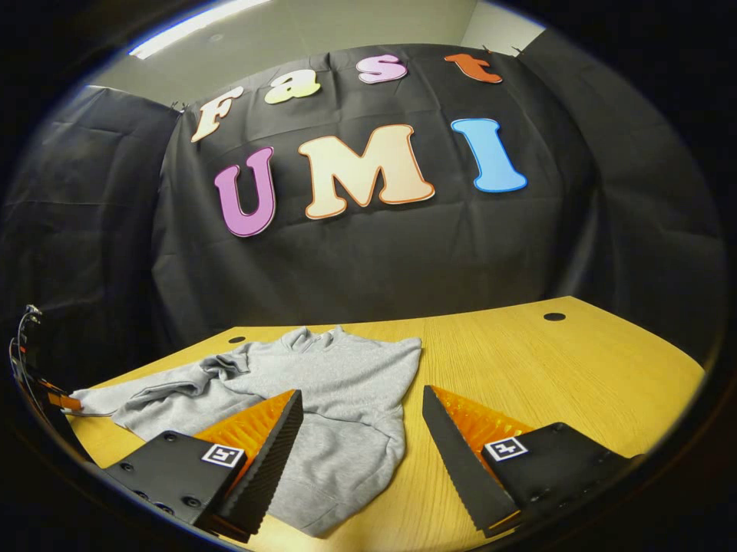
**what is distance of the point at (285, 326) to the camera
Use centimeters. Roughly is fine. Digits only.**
79

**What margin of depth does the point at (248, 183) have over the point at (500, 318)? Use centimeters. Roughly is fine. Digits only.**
21

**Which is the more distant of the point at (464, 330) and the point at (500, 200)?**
point at (500, 200)

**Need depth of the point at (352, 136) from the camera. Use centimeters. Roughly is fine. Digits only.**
64

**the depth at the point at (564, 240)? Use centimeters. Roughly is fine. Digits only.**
55

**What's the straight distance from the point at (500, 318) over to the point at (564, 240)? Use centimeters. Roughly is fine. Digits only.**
36

